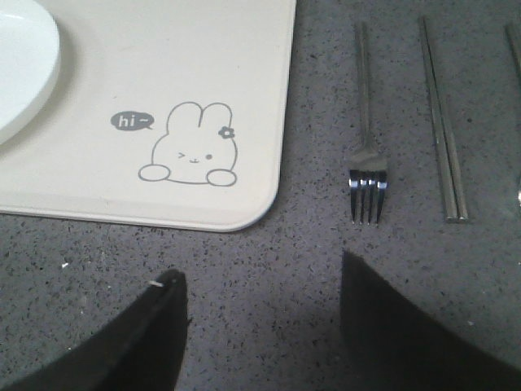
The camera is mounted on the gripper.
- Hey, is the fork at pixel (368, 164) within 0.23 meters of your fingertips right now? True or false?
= True.
